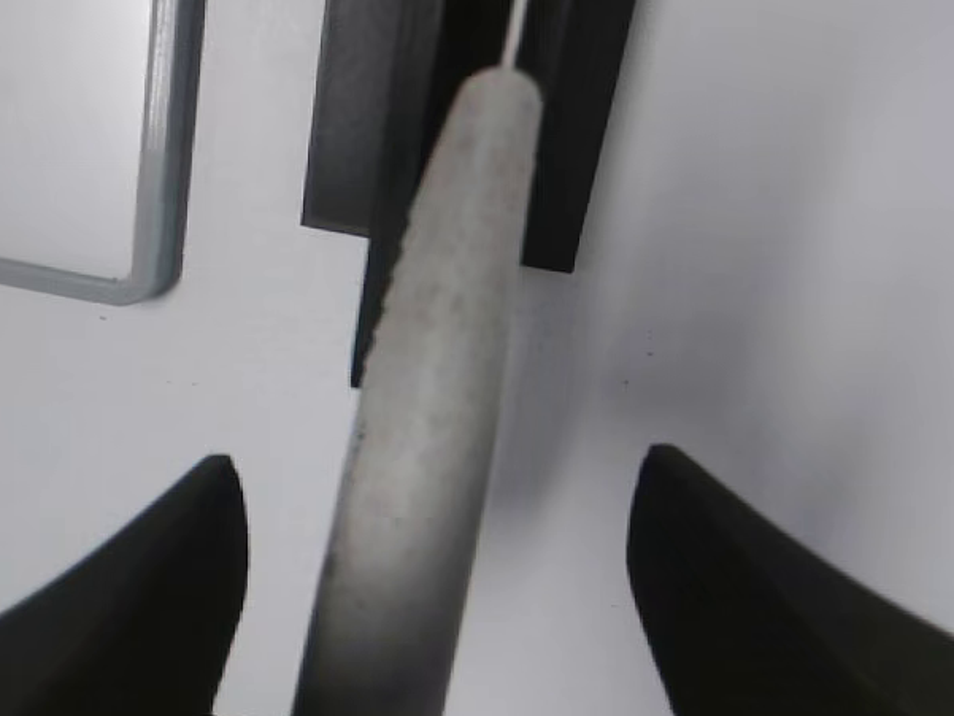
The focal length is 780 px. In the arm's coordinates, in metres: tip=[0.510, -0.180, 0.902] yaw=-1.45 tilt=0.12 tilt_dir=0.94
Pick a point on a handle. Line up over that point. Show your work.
Handle: pixel (446, 318)
Spot straight below the gripper: (441, 515)
Gap right in the image ≈ 0.003 m
Gap up in the image ≈ 0.038 m
Image right, in the arm's axes = (cos(yaw), sin(yaw)) = (cos(-1.45), sin(-1.45)) = (0.121, -0.993)
Image up, in the arm's axes = (-sin(yaw), cos(yaw)) = (0.993, 0.121)
Move = gap right * image right + gap up * image up = 0.003 * (0.121, -0.993) + 0.038 * (0.993, 0.121) = (0.038, 0.002) m
Goal = tip + move = (0.510, -0.180) + (0.038, 0.002) = (0.548, -0.178) m
Length of the move = sqrt(0.038^2 + 0.002^2) = 0.038 m
Lined up before moving (within 0.02 m)? 0.038 >= 0.02, so no
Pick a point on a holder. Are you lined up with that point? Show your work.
Holder: pixel (367, 110)
Spot straight below the gripper: (441, 515)
Gap right in the image ≈ -0.028 m
Gap up in the image ≈ 0.055 m
Image right, in the arm's axes = (cos(yaw), sin(yaw)) = (cos(-1.45), sin(-1.45)) = (0.121, -0.993)
Image up, in the arm's axes = (-sin(yaw), cos(yaw)) = (0.993, 0.121)
Move = gap right * image right + gap up * image up = -0.028 * (0.121, -0.993) + 0.055 * (0.993, 0.121) = (0.051, 0.034) m
Goal = tip + move = (0.510, -0.180) + (0.051, 0.034) = (0.561, -0.146) m
Length of the move = sqrt(0.051^2 + 0.034^2) = 0.061 m
Lined up (within 0.02 m)? 0.061 >= 0.02, so no
